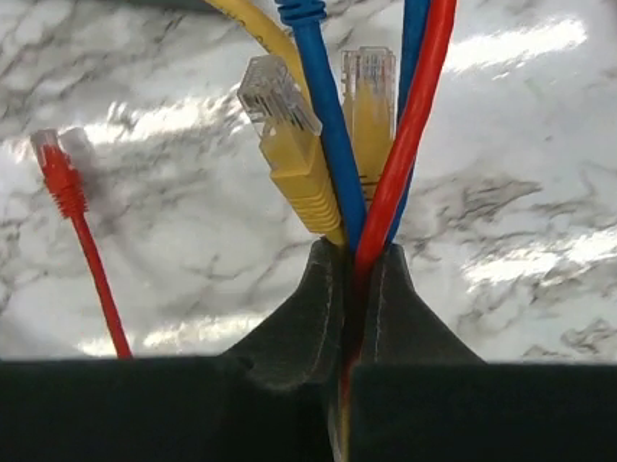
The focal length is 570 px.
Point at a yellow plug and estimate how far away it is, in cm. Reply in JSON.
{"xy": [279, 113], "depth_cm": 10.5}
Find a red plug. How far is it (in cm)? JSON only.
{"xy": [61, 175], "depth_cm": 26.7}
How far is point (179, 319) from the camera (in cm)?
29.1
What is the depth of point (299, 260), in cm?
28.8
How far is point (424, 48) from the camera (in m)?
0.12
